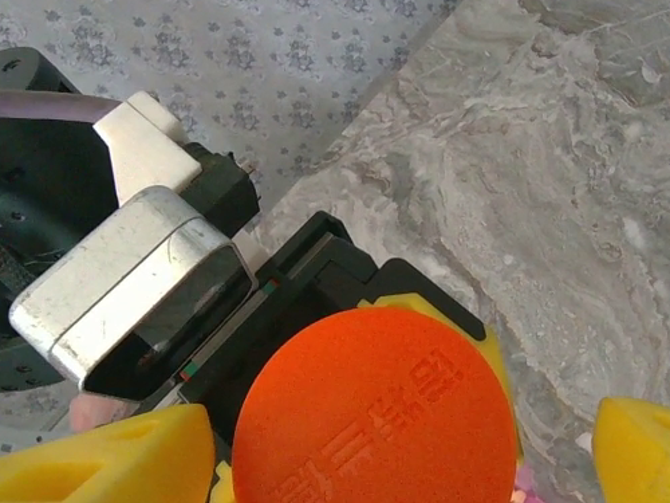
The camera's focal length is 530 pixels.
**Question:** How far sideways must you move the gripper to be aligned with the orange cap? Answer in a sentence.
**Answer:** To be in line with the orange cap, the fingertips should slide 0.2 inches left.

